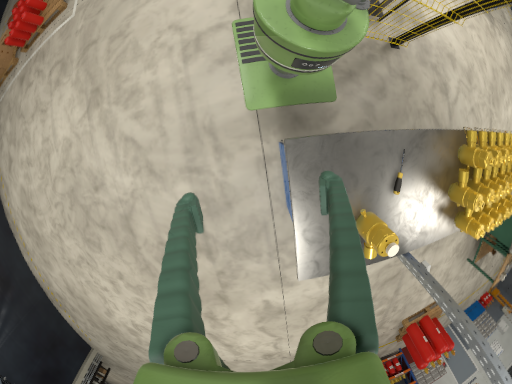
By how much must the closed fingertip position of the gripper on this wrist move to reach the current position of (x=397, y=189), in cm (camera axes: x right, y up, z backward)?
(64.2, 1.8, -51.6)

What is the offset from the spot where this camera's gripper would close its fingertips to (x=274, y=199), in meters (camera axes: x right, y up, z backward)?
(0.156, -0.058, -1.481)

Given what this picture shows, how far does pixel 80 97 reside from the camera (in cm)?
137.6

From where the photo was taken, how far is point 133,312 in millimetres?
2336

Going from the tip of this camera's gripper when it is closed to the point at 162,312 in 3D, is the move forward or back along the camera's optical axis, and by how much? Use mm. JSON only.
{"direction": "back", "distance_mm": 164}

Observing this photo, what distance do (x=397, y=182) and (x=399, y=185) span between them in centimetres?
1.7

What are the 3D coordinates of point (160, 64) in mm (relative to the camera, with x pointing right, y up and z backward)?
(-827, 1105, -1339)

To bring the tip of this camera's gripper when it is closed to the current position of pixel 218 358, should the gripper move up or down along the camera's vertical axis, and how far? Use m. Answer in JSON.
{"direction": "down", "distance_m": 0.050}

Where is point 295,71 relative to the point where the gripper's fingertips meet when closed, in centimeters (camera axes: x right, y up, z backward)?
(13.6, 43.2, -37.2)

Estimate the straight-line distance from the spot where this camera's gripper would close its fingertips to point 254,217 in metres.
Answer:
1.55

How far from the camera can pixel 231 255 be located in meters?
1.90

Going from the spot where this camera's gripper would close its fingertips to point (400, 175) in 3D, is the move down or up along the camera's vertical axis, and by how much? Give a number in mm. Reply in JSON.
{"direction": "up", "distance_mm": 81}

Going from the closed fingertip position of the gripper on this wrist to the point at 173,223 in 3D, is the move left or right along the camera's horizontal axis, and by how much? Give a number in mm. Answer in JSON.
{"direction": "left", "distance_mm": 76}

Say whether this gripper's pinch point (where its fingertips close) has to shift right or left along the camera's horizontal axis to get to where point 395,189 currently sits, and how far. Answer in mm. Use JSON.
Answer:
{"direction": "right", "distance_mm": 635}

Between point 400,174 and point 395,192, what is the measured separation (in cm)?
8.6

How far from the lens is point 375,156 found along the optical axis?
2.414 ft

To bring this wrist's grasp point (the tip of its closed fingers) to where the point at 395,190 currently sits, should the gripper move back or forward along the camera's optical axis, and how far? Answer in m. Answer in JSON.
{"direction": "forward", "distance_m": 0.523}

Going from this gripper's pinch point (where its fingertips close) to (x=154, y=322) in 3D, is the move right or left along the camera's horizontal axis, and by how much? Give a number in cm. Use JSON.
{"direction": "left", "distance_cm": 4.6}

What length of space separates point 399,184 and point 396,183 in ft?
0.05

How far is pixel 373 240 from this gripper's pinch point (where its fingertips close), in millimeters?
643
